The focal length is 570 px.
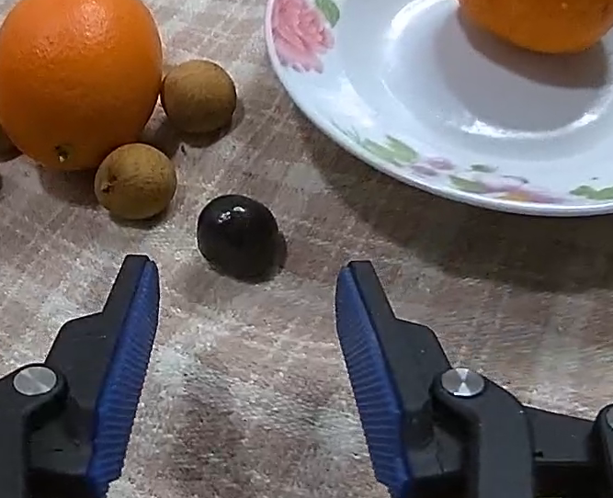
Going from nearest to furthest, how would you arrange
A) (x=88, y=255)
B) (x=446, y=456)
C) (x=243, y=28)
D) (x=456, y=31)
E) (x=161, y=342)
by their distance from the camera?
(x=446, y=456) → (x=161, y=342) → (x=88, y=255) → (x=456, y=31) → (x=243, y=28)

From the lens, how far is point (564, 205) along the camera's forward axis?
13.0cm

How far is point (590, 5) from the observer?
15.7 centimetres

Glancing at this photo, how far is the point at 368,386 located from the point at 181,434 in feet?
0.226

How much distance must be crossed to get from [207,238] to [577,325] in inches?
4.32

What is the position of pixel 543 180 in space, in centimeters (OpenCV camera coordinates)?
(6.7, -1.7, 14.9)

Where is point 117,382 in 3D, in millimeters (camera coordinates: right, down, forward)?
(-30, 22, 86)

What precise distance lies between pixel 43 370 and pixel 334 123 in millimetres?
104

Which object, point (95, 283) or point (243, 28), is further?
point (243, 28)

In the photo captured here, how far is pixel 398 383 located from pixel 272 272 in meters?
0.089

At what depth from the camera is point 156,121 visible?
0.210m

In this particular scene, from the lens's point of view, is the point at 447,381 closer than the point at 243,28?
Yes

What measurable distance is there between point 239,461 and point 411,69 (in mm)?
146

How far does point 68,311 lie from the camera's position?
170 millimetres

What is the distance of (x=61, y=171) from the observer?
0.664 ft

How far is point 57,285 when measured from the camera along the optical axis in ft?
0.577

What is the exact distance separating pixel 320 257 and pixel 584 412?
0.090 metres

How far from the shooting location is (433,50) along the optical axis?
0.204m

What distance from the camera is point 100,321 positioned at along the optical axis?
0.096 meters

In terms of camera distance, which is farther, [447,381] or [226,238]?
[226,238]

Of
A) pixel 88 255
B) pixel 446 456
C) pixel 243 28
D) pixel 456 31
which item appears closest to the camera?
pixel 446 456

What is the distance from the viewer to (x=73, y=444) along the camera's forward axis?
0.239 ft

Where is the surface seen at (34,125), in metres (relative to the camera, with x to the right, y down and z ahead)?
(-0.089, -0.038, 0.167)
